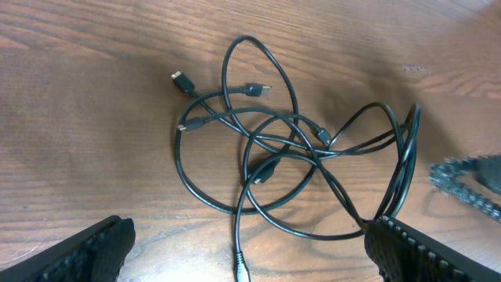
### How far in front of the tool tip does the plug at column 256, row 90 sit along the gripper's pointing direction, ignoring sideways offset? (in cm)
~24.7 centimeters

